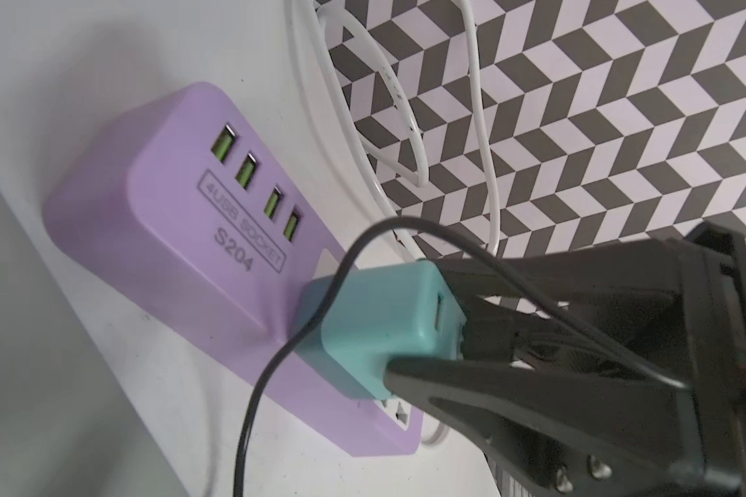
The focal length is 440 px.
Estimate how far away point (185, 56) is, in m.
0.18
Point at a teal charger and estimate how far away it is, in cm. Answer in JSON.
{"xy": [393, 316], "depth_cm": 13.3}
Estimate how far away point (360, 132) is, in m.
0.36
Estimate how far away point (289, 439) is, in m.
0.18
